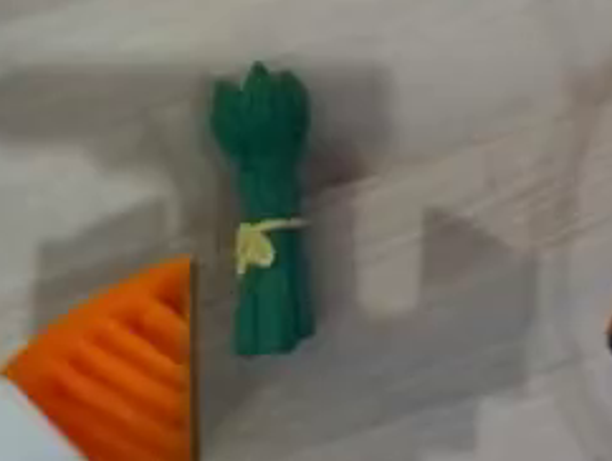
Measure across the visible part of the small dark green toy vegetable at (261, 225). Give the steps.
True size: about 10.2 cm
Opposite edges: (259, 64), (263, 353)
Size in the image = sqrt((263 - 259)^2 + (353 - 64)^2) = 289 px
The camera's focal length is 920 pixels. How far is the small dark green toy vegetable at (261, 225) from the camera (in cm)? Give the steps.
Distance from the camera = focal length * true size / size in the image = 920 * 10.2 / 289 = 32.5 cm
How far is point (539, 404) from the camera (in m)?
0.35
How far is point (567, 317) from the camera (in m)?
0.35
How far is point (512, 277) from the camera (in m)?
0.35
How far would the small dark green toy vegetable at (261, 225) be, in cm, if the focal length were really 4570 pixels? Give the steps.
Distance from the camera = focal length * true size / size in the image = 4570 * 10.2 / 289 = 161.3 cm
